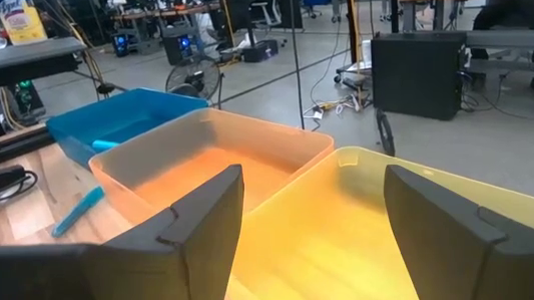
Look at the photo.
To open up the sideways distance to the blue marker near [93, 197], should the arm shift right or left as seen by the wrist camera?
Answer: right
Going by the picture, should the blue marker near [93, 197] be shifted left or right to make it less off-centre?
Answer: right
